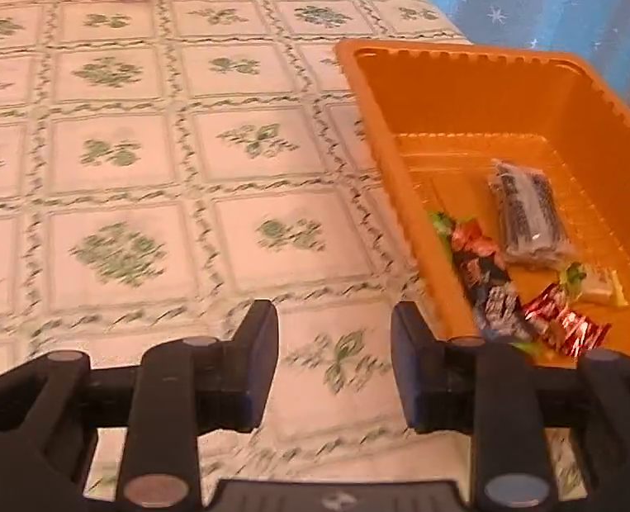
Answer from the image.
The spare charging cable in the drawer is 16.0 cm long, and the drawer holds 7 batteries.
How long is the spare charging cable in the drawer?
The spare charging cable is 16.0 cm long.

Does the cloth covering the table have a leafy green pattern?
Yes, it does

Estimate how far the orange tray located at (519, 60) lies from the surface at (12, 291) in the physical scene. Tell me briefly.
0.387 metres

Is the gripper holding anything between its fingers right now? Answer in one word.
No

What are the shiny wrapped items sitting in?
An orange tray

